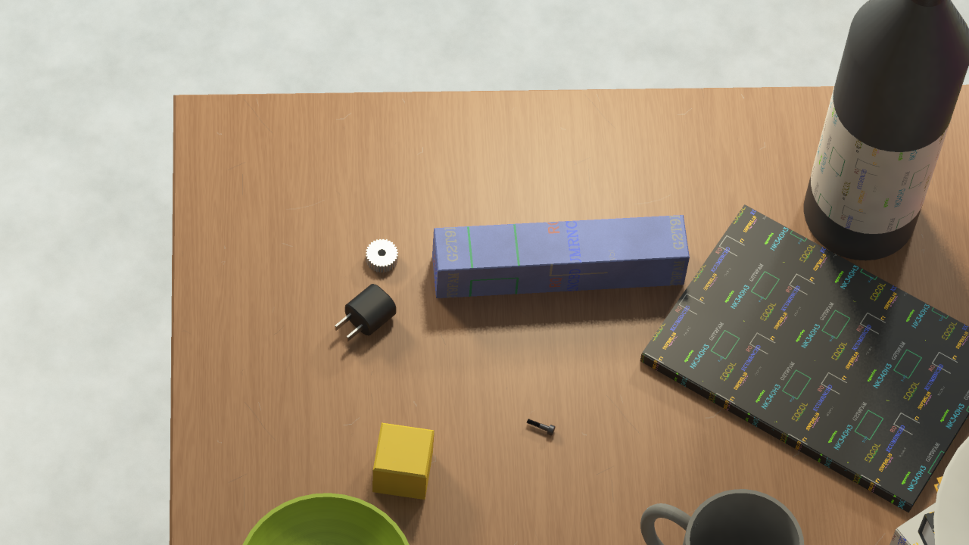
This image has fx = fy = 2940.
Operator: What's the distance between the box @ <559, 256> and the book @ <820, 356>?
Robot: ~0.7 feet.
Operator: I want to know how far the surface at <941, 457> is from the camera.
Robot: ~7.1 feet.
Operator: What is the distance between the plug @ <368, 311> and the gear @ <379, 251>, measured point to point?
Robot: ~0.2 feet.
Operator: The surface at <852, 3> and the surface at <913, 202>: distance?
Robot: ~3.7 feet.
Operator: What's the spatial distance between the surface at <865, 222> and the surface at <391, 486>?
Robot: ~1.3 feet.
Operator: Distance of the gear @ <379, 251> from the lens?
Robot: ~7.3 feet.
